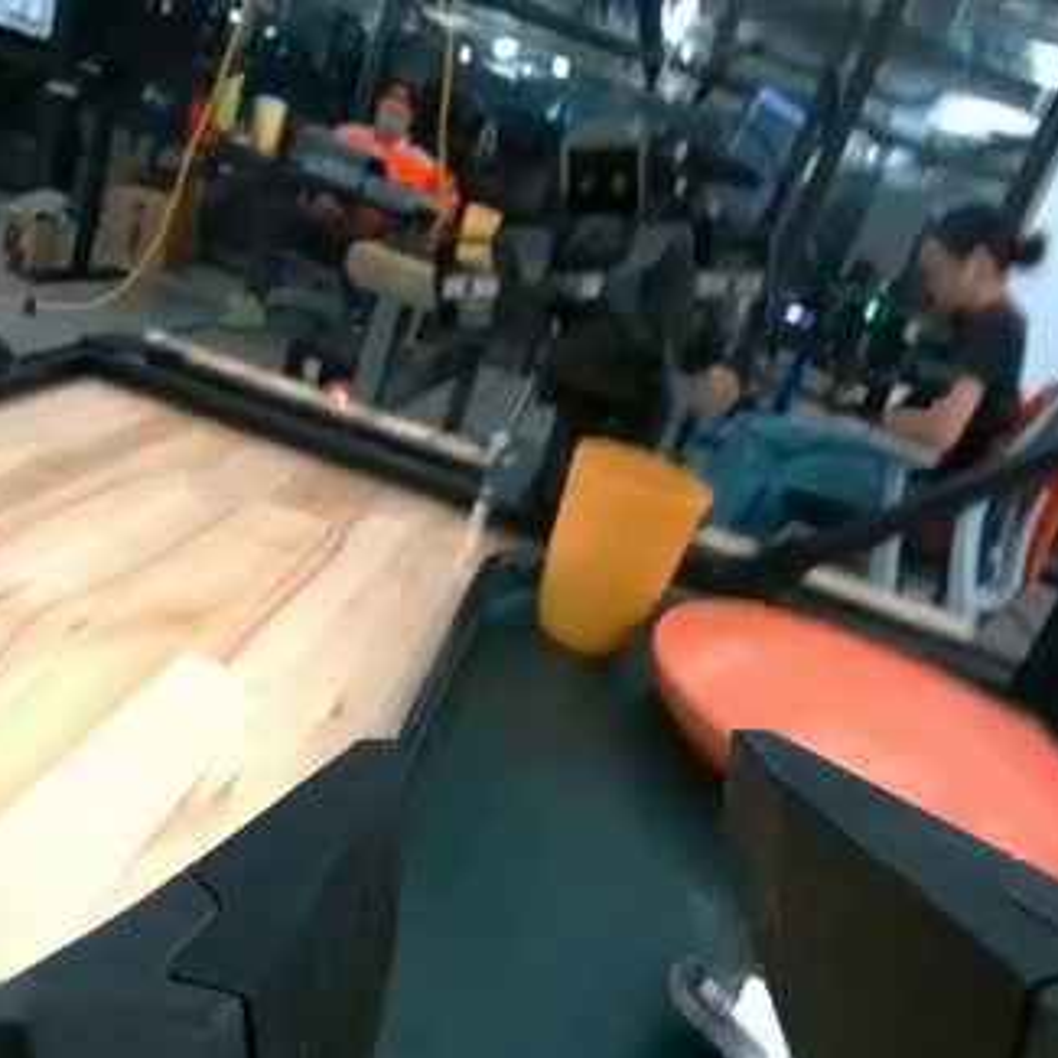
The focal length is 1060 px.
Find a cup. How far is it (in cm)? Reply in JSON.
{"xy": [636, 502], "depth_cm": 55.5}
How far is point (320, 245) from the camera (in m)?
4.15
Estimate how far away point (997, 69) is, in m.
4.39
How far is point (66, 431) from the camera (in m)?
0.66
